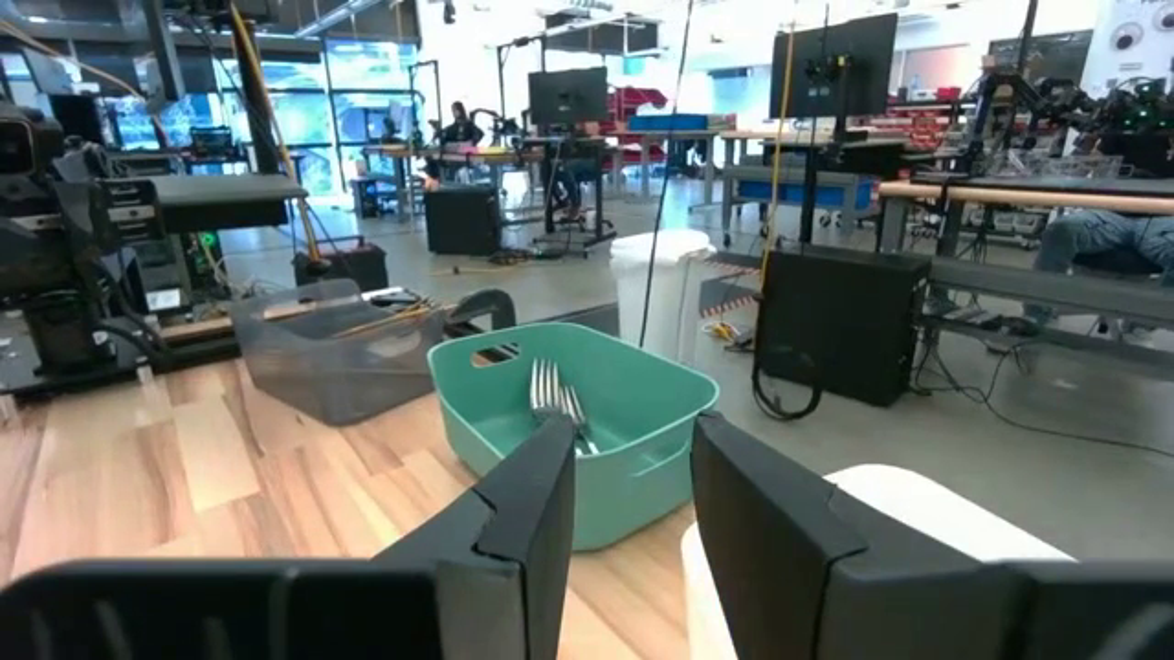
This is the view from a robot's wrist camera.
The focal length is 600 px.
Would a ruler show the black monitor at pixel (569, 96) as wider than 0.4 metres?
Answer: no
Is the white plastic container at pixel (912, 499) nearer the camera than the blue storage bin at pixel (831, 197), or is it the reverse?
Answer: white plastic container
